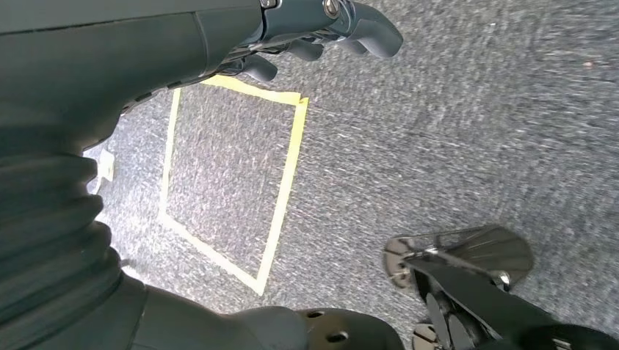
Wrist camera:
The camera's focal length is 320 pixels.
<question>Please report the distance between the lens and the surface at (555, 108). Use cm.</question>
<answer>~45.2 cm.</answer>
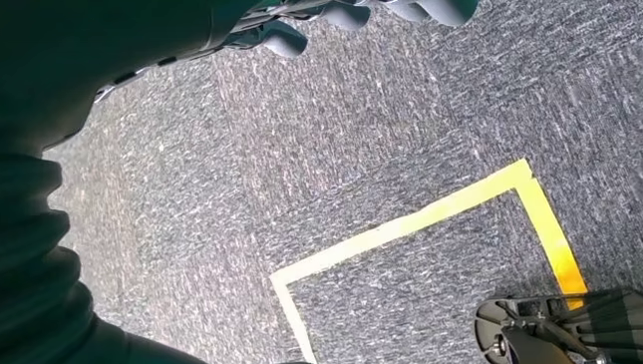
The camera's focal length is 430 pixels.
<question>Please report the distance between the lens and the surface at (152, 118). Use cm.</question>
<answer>~103.0 cm.</answer>
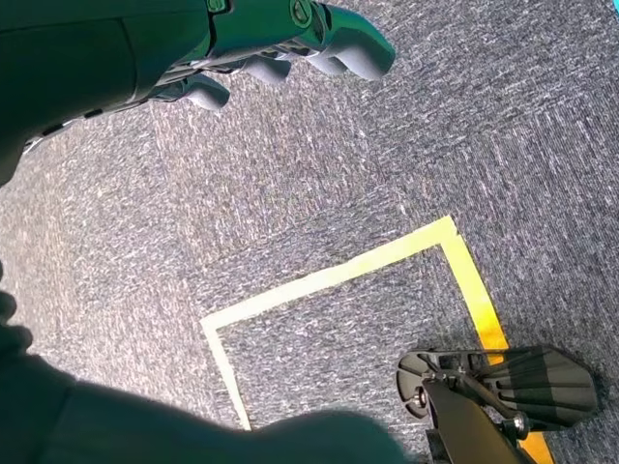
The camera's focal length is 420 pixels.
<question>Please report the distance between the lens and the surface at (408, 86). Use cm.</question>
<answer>~60.1 cm.</answer>
